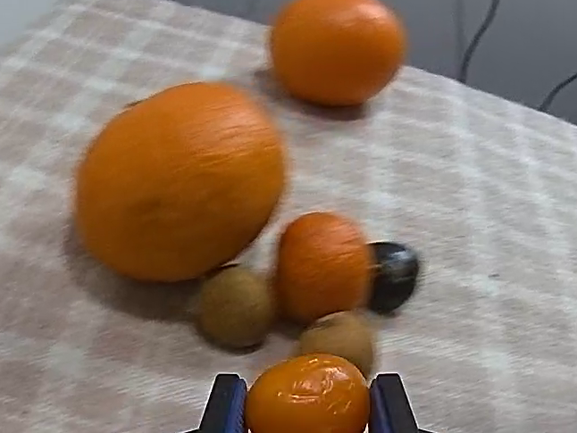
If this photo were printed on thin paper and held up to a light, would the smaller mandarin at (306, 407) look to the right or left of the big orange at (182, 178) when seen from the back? Left
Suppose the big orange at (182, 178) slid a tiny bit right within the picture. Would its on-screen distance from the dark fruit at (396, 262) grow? No
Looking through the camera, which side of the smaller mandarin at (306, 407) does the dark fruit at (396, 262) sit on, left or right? Right
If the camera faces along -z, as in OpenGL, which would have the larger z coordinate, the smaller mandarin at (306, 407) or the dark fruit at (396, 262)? The smaller mandarin
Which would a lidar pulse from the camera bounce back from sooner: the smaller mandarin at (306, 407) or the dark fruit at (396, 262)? The smaller mandarin
